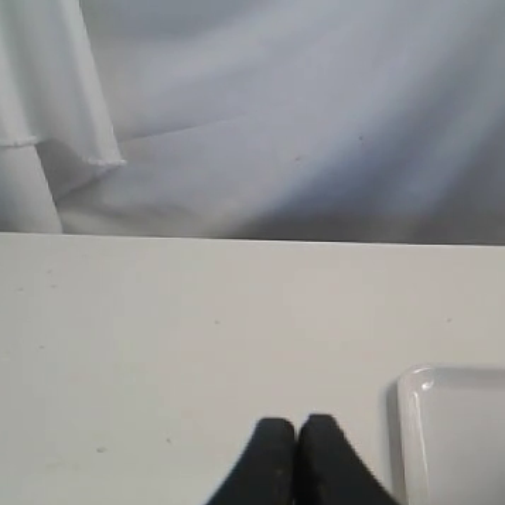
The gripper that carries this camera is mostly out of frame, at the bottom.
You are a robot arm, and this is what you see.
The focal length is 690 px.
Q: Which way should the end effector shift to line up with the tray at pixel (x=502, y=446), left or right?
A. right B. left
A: A
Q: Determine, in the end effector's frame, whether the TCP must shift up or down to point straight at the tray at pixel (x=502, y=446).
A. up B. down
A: B
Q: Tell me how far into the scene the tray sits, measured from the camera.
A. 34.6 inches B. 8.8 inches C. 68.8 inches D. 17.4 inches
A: D
